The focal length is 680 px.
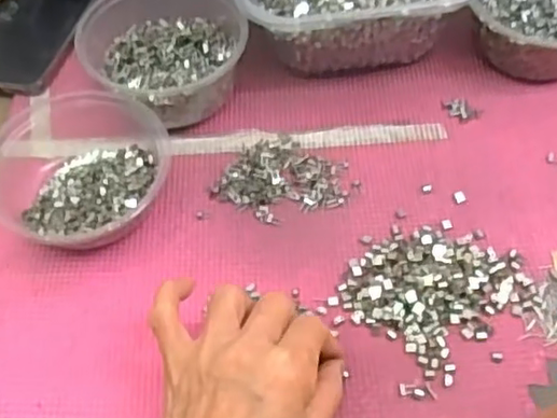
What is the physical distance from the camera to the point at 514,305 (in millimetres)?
399

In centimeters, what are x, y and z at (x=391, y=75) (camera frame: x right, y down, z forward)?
(8.4, -9.9, 50.8)

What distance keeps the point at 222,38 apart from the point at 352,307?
223 mm

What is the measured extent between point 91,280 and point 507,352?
0.254 m

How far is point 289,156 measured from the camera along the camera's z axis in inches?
18.44

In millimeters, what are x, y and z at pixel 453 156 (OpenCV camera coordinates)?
(119, -36, 463)

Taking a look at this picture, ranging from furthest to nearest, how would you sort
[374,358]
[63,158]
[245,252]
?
1. [63,158]
2. [245,252]
3. [374,358]

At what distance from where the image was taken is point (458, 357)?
1.256 ft

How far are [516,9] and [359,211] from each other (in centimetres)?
18.4

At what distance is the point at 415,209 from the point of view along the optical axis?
17.35 inches

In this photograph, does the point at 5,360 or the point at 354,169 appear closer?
the point at 5,360

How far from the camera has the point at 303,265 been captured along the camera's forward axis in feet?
1.397

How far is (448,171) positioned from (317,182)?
0.290ft

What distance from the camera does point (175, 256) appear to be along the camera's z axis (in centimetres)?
43.5

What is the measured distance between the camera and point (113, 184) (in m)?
0.436

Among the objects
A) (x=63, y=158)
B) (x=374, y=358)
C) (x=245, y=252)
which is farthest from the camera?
(x=63, y=158)

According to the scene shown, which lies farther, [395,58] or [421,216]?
[395,58]

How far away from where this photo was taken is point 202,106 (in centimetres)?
47.8

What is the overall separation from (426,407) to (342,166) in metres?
0.170

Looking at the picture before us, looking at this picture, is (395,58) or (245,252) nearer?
(245,252)

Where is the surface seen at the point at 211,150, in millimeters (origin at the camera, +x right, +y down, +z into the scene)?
(-47, -41, 480)

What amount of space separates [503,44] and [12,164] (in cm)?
35.3

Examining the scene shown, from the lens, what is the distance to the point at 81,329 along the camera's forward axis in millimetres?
411
